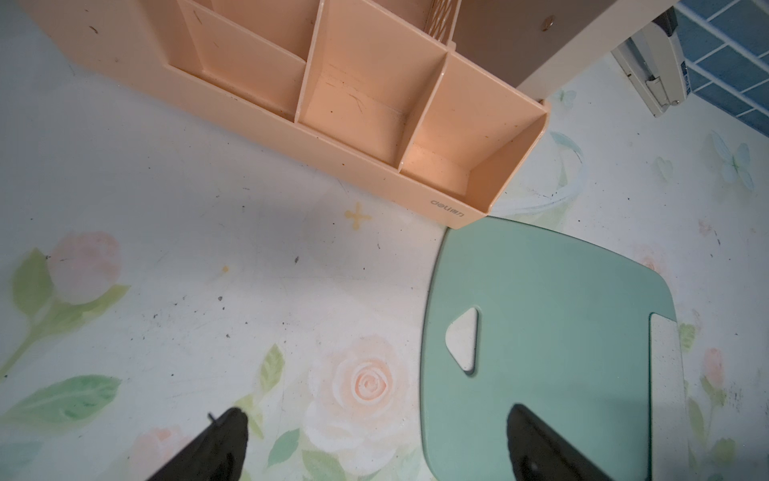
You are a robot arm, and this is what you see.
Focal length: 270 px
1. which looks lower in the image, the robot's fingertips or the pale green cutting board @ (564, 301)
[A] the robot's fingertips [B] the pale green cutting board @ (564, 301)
[A]
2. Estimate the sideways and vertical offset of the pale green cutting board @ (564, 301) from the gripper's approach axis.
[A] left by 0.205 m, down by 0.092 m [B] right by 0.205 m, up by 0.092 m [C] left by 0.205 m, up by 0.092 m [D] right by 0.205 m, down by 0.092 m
[D]
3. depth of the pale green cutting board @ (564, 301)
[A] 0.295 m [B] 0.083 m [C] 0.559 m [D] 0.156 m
[A]
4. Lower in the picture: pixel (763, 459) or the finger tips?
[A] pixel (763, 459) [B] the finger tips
[A]
